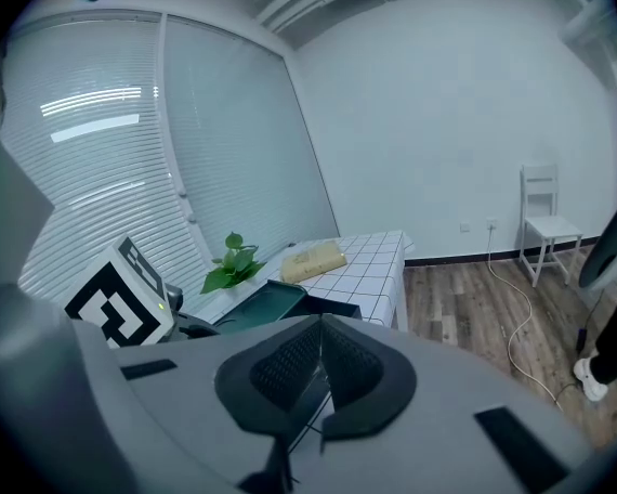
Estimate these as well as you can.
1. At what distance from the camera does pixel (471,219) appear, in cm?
Approximately 108 cm
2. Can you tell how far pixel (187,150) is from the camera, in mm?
Approximately 564 mm
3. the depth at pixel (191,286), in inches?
Approximately 23 in
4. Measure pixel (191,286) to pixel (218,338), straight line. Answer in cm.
Approximately 68 cm
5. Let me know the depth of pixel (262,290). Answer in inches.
Approximately 16 in
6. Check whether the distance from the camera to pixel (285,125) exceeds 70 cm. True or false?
True
